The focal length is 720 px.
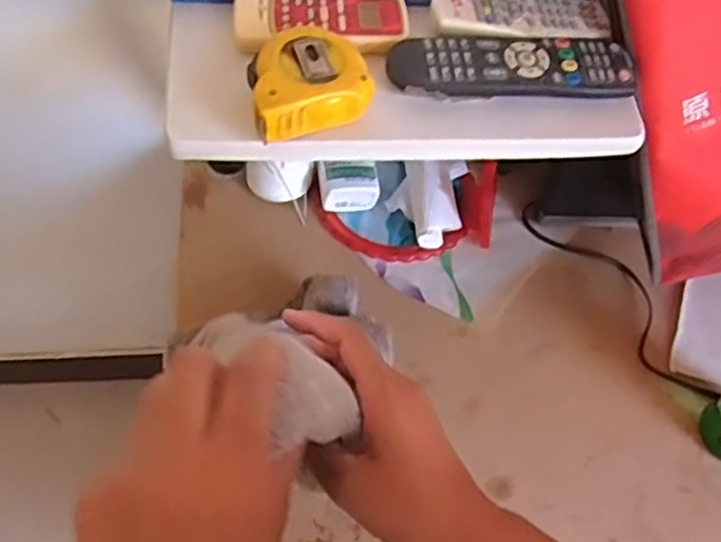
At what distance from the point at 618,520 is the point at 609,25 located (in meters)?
0.415

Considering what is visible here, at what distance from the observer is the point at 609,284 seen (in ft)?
2.460

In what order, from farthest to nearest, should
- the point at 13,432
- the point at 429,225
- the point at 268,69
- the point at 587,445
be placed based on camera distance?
the point at 13,432 → the point at 429,225 → the point at 587,445 → the point at 268,69

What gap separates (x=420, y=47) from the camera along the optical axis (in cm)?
53.1

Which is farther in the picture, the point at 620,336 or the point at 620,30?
the point at 620,336

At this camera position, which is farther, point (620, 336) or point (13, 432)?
point (13, 432)

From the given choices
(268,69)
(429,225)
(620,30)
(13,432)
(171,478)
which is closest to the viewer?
(171,478)

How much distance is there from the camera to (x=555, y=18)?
22.16 inches

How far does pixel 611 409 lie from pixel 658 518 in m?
0.099

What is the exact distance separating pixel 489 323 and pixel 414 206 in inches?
5.56

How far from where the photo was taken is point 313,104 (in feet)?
1.603

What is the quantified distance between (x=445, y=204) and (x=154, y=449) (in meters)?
0.525

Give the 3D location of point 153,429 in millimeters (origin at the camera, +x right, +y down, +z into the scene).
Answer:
(-74, 56, 257)

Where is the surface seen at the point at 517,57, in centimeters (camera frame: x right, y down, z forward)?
(11.7, -16.0, 53.5)

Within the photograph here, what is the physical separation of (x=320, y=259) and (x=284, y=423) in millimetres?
456

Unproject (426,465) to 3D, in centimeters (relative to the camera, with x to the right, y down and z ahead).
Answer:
(3.3, 9.6, 36.1)

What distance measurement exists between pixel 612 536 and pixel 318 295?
12.80 inches

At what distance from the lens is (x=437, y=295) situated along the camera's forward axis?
28.36 inches

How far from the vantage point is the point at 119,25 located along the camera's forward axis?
2.164 ft

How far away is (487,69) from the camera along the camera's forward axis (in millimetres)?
527

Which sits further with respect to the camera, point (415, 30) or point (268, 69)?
point (415, 30)

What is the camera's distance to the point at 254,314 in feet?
2.127

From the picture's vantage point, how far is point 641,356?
716 millimetres
